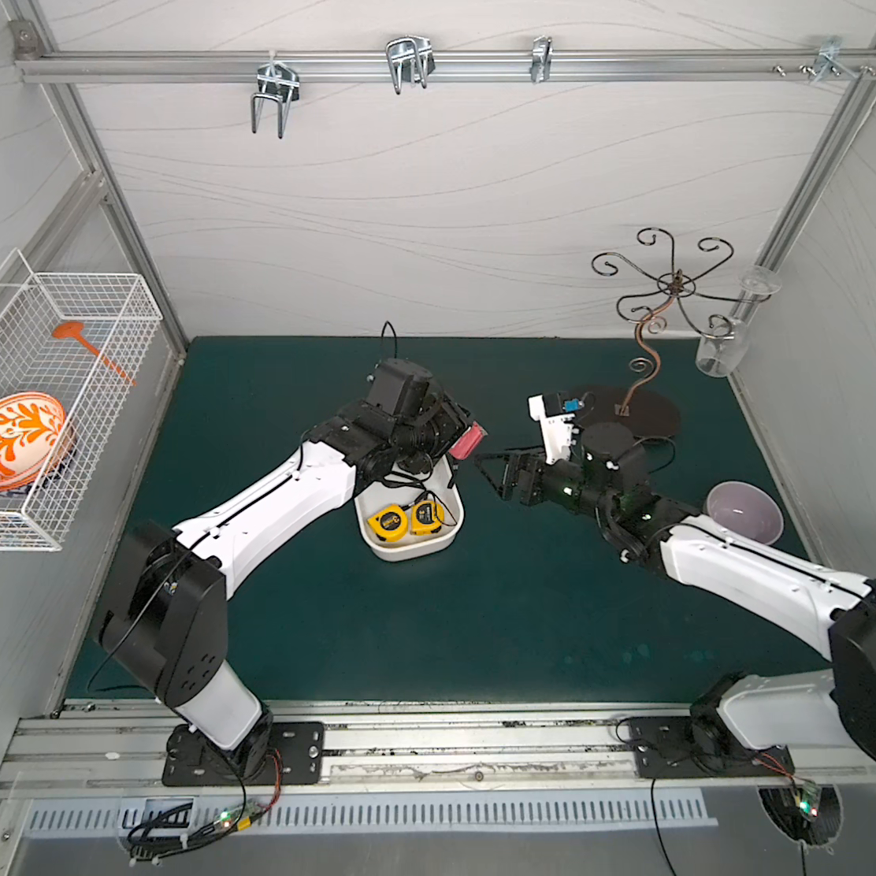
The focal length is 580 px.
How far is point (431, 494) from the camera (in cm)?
96.5
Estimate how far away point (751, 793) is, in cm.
72.6
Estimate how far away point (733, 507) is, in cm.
94.6
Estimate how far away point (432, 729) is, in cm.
77.4
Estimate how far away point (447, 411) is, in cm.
76.1
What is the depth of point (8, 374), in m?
0.721
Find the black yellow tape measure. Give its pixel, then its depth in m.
(427, 516), 0.943 m
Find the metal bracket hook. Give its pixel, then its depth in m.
(829, 62), 0.784 m
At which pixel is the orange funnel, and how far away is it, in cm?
(65, 330), 79.3 cm
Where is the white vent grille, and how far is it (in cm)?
(580, 811), 71.5 cm
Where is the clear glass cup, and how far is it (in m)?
(725, 341), 0.922 m
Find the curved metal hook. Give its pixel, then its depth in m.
(412, 59), 0.784 m
